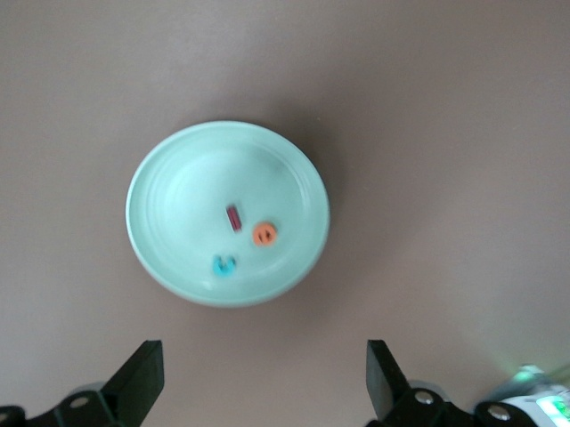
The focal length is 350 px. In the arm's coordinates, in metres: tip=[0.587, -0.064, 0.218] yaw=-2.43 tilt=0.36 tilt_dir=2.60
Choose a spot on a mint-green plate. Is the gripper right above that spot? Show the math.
Mint-green plate: pixel (212, 166)
Spot straight below the gripper: (253, 194)
Offset right in the picture: about -0.038 m
Offset up in the picture: about 0.031 m
Picture right, in the arm's axes = (cos(yaw), sin(yaw)) = (cos(-2.43), sin(-2.43)) = (-0.757, -0.653)
Picture up, in the arm's axes = (-sin(yaw), cos(yaw)) = (0.653, -0.757)
Move = offset right * picture right + offset up * picture up = -0.038 * (-0.757, -0.653) + 0.031 * (0.653, -0.757) = (0.049, 0.001) m
Goal = tip + move = (0.587, -0.064) + (0.049, 0.001) = (0.636, -0.063) m
Distance to move = sqrt(0.049^2 + 0.001^2) = 0.049 m
Lined up (within 0.02 m)? 0.049 >= 0.02, so no
